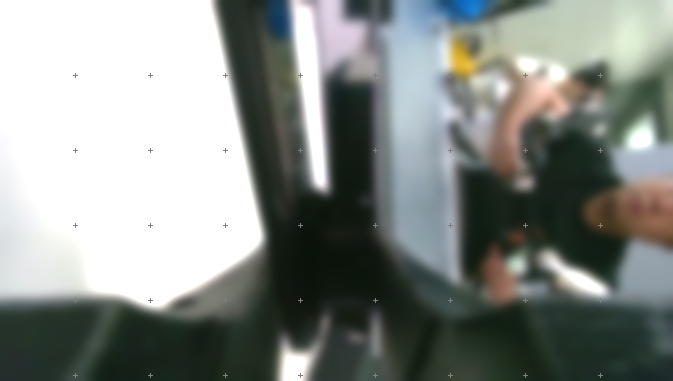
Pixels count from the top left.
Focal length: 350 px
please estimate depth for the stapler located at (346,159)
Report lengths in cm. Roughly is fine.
10 centimetres.

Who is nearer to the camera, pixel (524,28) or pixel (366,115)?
Pixel (366,115).

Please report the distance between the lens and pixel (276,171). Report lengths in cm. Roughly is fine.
9 centimetres.

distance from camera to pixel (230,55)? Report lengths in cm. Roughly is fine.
8 centimetres.

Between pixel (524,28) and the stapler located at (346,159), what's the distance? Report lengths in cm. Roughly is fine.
450 centimetres.

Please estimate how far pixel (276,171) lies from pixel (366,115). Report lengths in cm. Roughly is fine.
3 centimetres.

